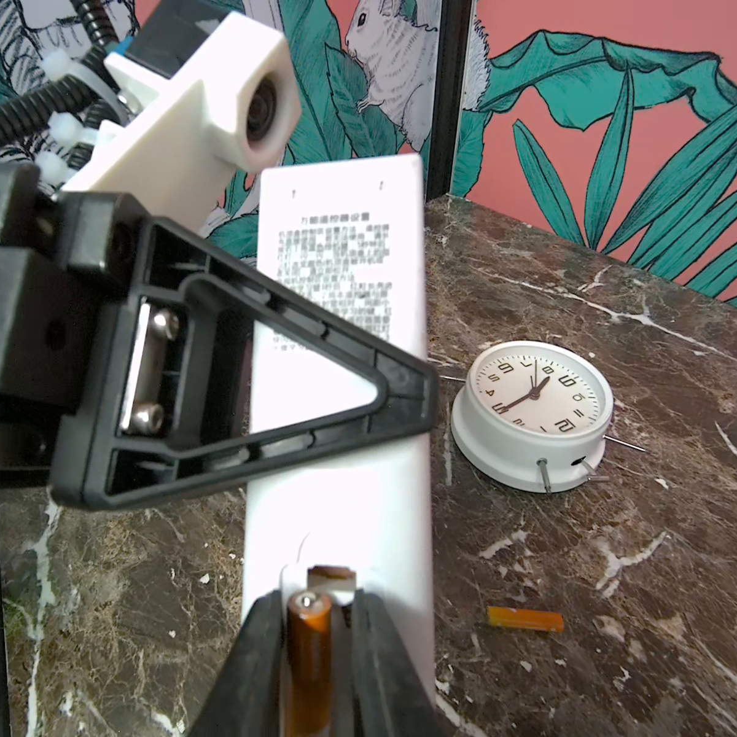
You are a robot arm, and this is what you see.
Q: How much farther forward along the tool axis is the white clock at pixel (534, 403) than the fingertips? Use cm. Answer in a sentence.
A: Only counting the approach direction, the white clock at pixel (534, 403) is forward of the fingertip plane by 21.5 centimeters.
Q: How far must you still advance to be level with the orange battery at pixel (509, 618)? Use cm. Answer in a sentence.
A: The orange battery at pixel (509, 618) lies ahead of the gripper tips, along the gripper axis, by 10.3 centimeters.
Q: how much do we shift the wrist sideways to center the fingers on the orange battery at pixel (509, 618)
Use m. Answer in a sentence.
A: Lining my fingers up with the orange battery at pixel (509, 618) takes a sideways move of 0.122 meters to the right.
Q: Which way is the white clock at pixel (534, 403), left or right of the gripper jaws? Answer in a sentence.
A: The lateral correction needed for the white clock at pixel (534, 403) is to the right.
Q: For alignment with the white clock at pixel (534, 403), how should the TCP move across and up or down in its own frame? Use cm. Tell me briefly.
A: Move 17.4 centimeters to the right and 7.0 centimeters down.
